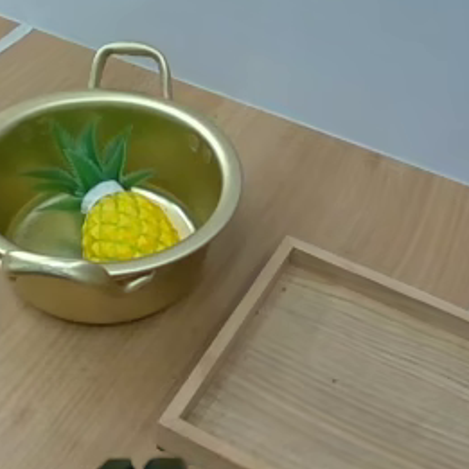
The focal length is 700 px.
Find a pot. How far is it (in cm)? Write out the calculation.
Pixel: (194, 185)
Endpoints: (34, 99), (181, 295)
Size in the image = sqrt((181 - 34)^2 + (295 - 99)^2) = 245 px
Real size: about 15.9 cm
Distance from the camera = focal length * real size / size in the image = 700 * 15.9 / 245 = 45.4 cm
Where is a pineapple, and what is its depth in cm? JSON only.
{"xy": [128, 225], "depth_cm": 39.3}
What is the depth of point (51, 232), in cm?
45.4
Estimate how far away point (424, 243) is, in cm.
48.6
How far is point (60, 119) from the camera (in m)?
0.45
